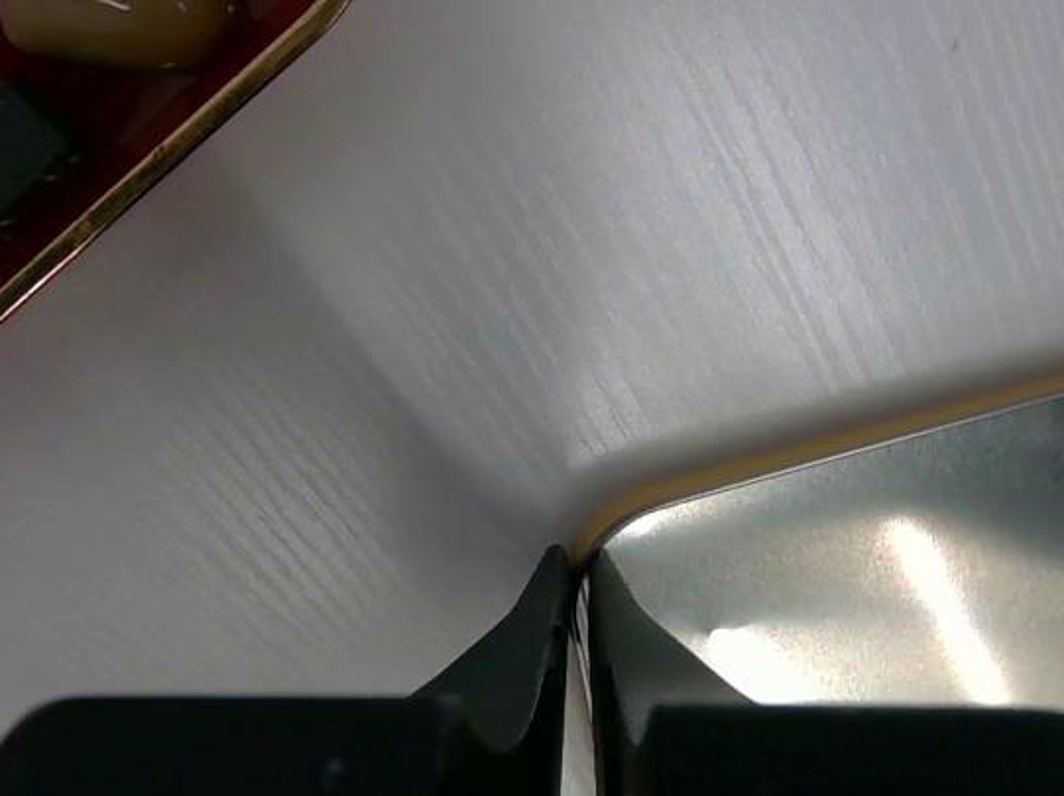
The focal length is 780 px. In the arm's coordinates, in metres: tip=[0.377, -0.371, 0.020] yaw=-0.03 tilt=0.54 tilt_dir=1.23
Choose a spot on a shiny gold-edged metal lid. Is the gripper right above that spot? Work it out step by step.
Shiny gold-edged metal lid: pixel (948, 590)
Spot straight below the gripper: (575, 567)
Error right in the image ~ 0.083 m
Error up in the image ~ -0.013 m
Image right, in the arm's axes = (cos(yaw), sin(yaw)) = (cos(-0.03), sin(-0.03)) = (1.000, -0.030)
Image up, in the arm's axes = (-sin(yaw), cos(yaw)) = (0.030, 1.000)
Move = error right * image right + error up * image up = 0.083 * (1.000, -0.030) + (-0.013) * (0.030, 1.000) = (0.083, -0.015) m
Target = tip + move = (0.377, -0.371) + (0.083, -0.015) = (0.460, -0.386) m
Length of the move = sqrt(0.083**2 + (-0.015)**2) = 0.084 m
Lined up (within 0.02 m)? 0.084 >= 0.02, so no
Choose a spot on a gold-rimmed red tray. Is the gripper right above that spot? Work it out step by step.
Gold-rimmed red tray: pixel (111, 103)
Spot straight below the gripper: (575, 567)
Error right in the image ~ -0.065 m
Error up in the image ~ 0.080 m
Image right, in the arm's axes = (cos(yaw), sin(yaw)) = (cos(-0.03), sin(-0.03)) = (1.000, -0.030)
Image up, in the arm's axes = (-sin(yaw), cos(yaw)) = (0.030, 1.000)
Move = error right * image right + error up * image up = -0.065 * (1.000, -0.030) + 0.080 * (0.030, 1.000) = (-0.063, 0.082) m
Target = tip + move = (0.377, -0.371) + (-0.063, 0.082) = (0.314, -0.289) m
Length of the move = sqrt((-0.063)**2 + 0.082**2) = 0.103 m
Lined up (within 0.02 m)? 0.103 >= 0.02, so no
